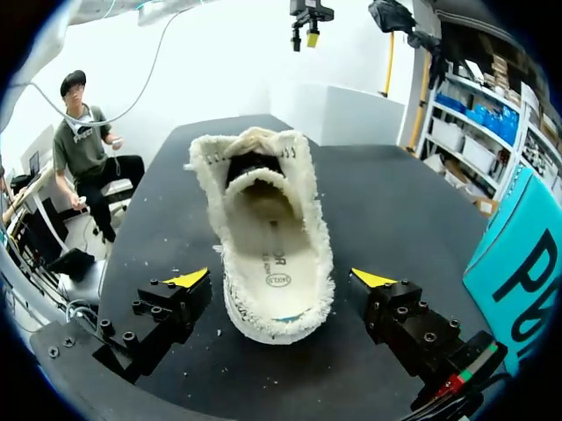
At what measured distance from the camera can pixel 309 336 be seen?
0.11 m

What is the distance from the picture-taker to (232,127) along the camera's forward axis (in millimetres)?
502

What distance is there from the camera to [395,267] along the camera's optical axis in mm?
158

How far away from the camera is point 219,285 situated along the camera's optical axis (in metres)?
0.14

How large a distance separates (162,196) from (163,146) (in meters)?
0.26

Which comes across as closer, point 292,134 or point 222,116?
point 292,134

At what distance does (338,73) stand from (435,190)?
1.55 m

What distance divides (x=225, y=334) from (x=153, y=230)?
0.15 meters

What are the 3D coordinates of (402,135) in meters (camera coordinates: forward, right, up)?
(1.763, 1.441, 0.868)

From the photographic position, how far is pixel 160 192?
24.2cm

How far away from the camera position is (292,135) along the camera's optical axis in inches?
5.29

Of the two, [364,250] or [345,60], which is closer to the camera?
[364,250]

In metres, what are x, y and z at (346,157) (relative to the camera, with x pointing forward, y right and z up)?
(0.362, 0.134, 0.105)

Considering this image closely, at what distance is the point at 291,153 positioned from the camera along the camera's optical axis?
0.476 feet

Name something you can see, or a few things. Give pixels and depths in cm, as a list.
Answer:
- insole (277, 259): 14.2 cm

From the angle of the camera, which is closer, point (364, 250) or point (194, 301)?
point (194, 301)

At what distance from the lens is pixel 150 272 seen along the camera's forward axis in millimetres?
140

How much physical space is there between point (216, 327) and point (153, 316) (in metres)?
0.07
